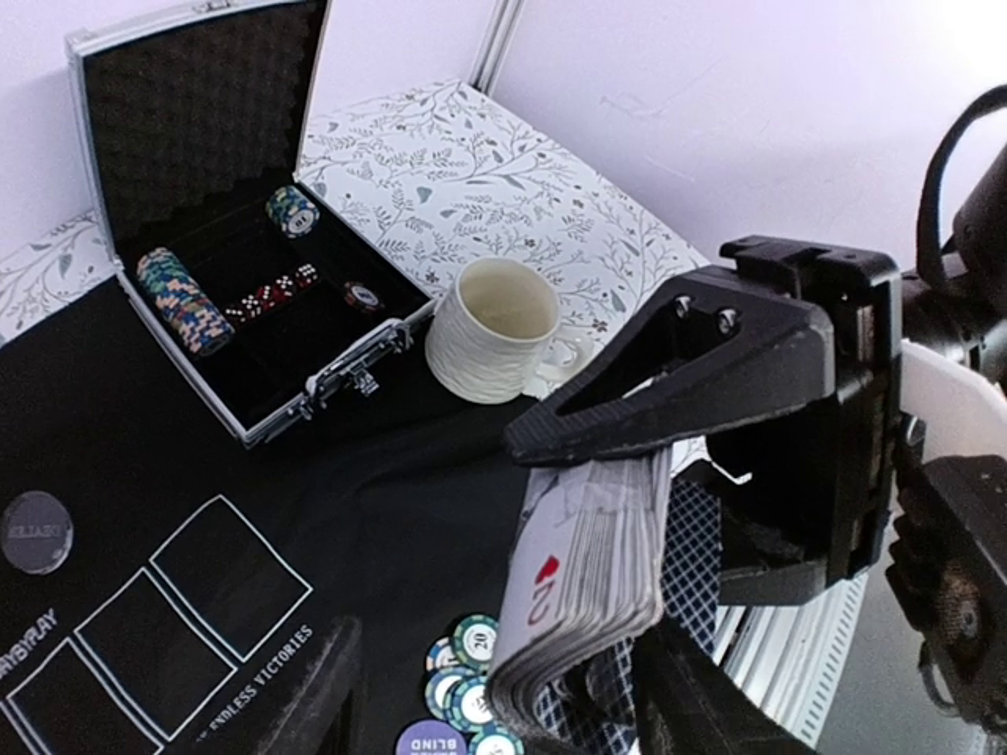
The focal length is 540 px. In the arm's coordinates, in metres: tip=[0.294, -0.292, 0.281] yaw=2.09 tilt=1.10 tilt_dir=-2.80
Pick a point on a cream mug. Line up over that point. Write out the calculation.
Cream mug: pixel (474, 337)
Where the gripper would land: (500, 641)
Error right in the picture ≈ 0.046 m (as if seen from straight overhead; perspective puts the point's pixel left of the landing spot)
Error up in the picture ≈ 0.239 m
Picture right, in the arm's axes = (cos(yaw), sin(yaw)) = (cos(2.09), sin(2.09)) = (-0.496, 0.868)
Picture up, in the arm's axes = (-sin(yaw), cos(yaw)) = (-0.868, -0.496)
Move = error right * picture right + error up * picture up = 0.046 * (-0.496, 0.868) + 0.239 * (-0.868, -0.496) = (-0.230, -0.079) m
Goal = tip + move = (0.294, -0.292) + (-0.230, -0.079) = (0.064, -0.371) m
Length of the move = sqrt((-0.230)^2 + (-0.079)^2) = 0.243 m
Already lined up (within 0.02 m)? 0.243 >= 0.02, so no
